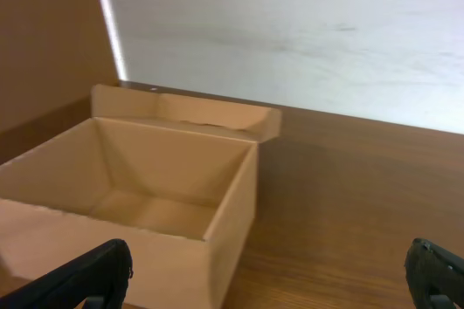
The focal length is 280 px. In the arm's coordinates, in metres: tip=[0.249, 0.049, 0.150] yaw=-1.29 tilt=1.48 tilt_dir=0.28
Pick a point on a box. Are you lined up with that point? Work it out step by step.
Box: pixel (141, 178)
Where the gripper would land if lowered vertically: below the picture
Gap right in the picture ~ -0.151 m
Gap up in the picture ~ 0.213 m
Picture right, in the arm's axes = (cos(yaw), sin(yaw)) = (cos(-1.29), sin(-1.29)) = (0.277, -0.961)
Picture up, in the arm's axes = (-sin(yaw), cos(yaw)) = (0.961, 0.277)
Move = gap right * picture right + gap up * picture up = -0.151 * (0.277, -0.961) + 0.213 * (0.961, 0.277) = (0.163, 0.204) m
New position = tip + move = (0.249, 0.049) + (0.163, 0.204) = (0.412, 0.253) m
Length of the move = sqrt(0.163**2 + 0.204**2) = 0.261 m
Lined up (within 0.02 m)? 0.261 >= 0.02, so no
